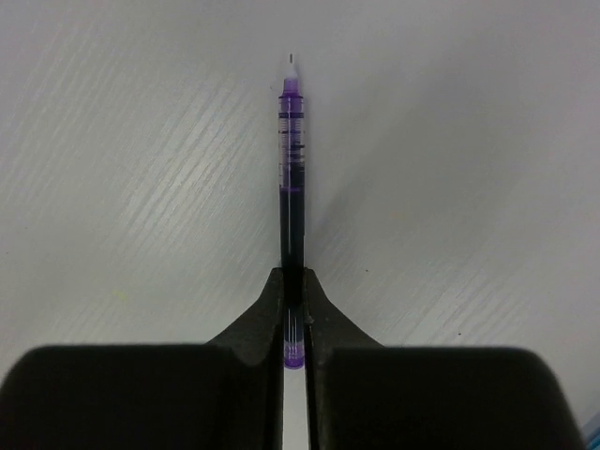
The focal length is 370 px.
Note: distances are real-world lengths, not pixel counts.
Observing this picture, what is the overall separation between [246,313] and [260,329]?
13 millimetres

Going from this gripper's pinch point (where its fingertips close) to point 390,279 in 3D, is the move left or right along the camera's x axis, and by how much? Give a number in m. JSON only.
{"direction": "right", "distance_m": 0.040}

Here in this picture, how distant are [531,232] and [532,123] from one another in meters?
0.043

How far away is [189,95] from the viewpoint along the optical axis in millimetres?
134

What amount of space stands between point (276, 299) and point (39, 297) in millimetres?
114

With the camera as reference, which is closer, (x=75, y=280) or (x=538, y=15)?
(x=538, y=15)

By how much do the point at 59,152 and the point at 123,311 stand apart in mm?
69

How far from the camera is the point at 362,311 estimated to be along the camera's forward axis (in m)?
0.156

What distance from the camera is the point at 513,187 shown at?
14.3 centimetres

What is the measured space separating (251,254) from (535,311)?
0.124m

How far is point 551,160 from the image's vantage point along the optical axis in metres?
0.140

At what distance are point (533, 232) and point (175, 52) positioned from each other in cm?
15.5

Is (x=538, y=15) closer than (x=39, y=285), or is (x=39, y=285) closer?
(x=538, y=15)

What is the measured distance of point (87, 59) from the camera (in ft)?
0.429

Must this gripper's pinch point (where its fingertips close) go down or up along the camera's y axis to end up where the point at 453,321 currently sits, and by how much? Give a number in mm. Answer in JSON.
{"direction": "down", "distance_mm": 20}

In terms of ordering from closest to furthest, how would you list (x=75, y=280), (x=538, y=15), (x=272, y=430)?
(x=272, y=430), (x=538, y=15), (x=75, y=280)

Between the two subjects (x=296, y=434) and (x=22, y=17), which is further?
(x=296, y=434)

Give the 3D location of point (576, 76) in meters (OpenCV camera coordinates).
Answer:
(0.101, -0.055, 0.132)

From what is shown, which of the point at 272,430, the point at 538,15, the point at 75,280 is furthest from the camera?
the point at 75,280

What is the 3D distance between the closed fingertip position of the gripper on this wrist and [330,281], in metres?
0.016

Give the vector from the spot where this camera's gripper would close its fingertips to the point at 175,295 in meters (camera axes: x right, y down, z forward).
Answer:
(-0.050, 0.009, 0.005)

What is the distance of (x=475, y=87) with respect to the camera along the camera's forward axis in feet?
0.438

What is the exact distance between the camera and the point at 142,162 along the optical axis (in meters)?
0.140

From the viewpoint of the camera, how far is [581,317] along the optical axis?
6.18 inches

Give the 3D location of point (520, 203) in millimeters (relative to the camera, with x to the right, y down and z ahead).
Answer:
(88, -9, 144)

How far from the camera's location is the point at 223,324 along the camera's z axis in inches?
6.21

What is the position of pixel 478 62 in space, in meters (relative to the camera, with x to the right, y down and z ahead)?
(0.065, -0.059, 0.131)
